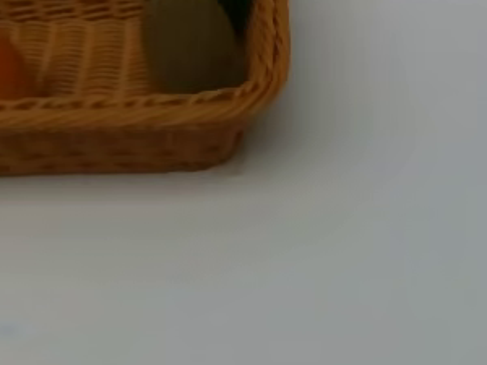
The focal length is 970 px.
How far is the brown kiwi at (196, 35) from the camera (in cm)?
54.4
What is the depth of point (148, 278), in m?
0.502
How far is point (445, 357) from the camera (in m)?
0.458
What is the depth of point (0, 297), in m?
0.498
